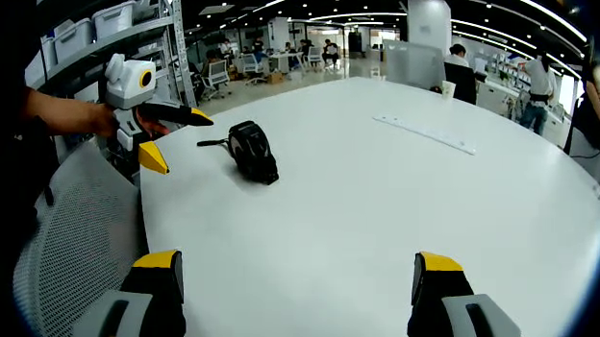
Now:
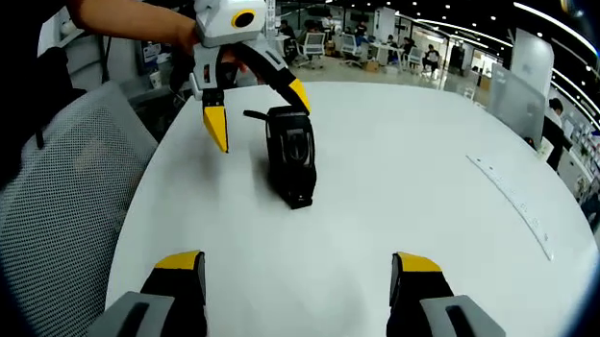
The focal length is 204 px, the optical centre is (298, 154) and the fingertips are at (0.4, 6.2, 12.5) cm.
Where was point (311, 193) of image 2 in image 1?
[276, 170]
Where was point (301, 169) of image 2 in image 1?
[263, 158]
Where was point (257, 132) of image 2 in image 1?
[217, 153]
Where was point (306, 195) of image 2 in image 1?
[273, 172]
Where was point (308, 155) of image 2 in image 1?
[266, 146]
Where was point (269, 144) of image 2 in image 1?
[235, 153]
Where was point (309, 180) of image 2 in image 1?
[271, 163]
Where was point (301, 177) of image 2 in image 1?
[265, 163]
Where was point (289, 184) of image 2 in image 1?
[261, 169]
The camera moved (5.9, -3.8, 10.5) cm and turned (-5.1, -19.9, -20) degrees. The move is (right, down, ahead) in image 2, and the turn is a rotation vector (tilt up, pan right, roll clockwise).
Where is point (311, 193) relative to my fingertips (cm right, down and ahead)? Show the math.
In image 1: (276, 170)
Lens distortion: small
With the camera's turn undone = (276, 170) rotated by (5.1, 19.9, 20) degrees = (345, 156)
Shift in y = 156 − 193 = -37 px
Pixels from centre = 156 − 154 = 2 px
Depth = (focal length × move down − pixels from centre × move ahead) ÷ shift = (204 × (-3.8) − 2 × 10.5) ÷ (-37) = (-775.2 − 21) ÷ (-37) = -796.2 ÷ (-37) = 21.5 cm
Right of the camera = (x − centre x) × depth ÷ focal length = (311 − 298) × 21.5 ÷ 204 = 1.4 cm
Down from the camera = (y − centre y) × depth ÷ focal length = (193 − 154) × 21.5 ÷ 204 = 4.1 cm
Offset = (right, down, depth) − fingertips = (1.4, 4.1, 21.5) − (0.4, 6.2, 12.5) = (1.0, -2.1, 9.0) cm
Between the fingers? no
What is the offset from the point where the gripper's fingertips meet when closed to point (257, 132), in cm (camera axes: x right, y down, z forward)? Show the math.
In image 1: (217, 153)
Lens distortion: too large to triangulate
Estimated depth ≈ 33.4 cm
Right of the camera ≈ -7.0 cm
Down from the camera ≈ -3.6 cm
Offset = (right, down, depth) − fingertips = (-7.0, -3.6, 33.4) − (0.4, 6.2, 12.5) = (-7.4, -9.8, 20.9) cm
Between the fingers? no
